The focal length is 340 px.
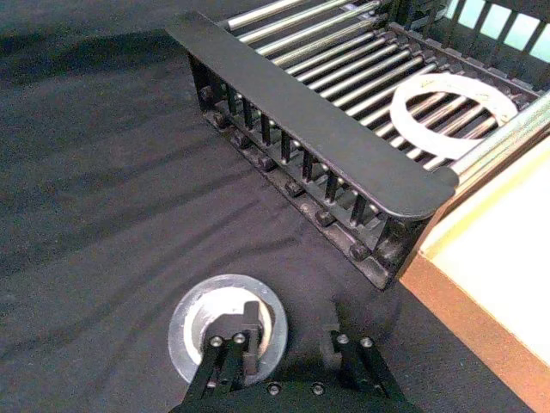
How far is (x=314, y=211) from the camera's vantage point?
0.233 meters

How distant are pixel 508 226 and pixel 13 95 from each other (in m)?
0.455

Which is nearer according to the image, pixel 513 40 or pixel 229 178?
pixel 229 178

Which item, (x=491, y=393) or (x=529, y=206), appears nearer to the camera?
(x=491, y=393)

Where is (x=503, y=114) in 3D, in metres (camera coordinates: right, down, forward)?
(0.181, -0.078, 0.268)

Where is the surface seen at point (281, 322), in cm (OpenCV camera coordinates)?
(0.2, 5.9, 18.2)

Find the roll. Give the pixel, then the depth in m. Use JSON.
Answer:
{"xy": [206, 311], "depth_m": 0.191}

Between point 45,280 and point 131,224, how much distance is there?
62mm

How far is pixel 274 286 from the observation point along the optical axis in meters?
0.207

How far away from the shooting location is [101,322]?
0.196 metres

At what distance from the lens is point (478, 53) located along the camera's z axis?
0.318 metres

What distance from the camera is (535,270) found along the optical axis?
0.677ft

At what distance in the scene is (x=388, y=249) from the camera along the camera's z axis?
0.181 meters

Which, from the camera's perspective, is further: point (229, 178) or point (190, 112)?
point (190, 112)

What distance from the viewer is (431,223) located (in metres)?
0.155

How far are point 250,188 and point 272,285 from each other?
80 millimetres

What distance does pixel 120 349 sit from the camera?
18.7 centimetres

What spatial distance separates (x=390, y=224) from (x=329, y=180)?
50 millimetres
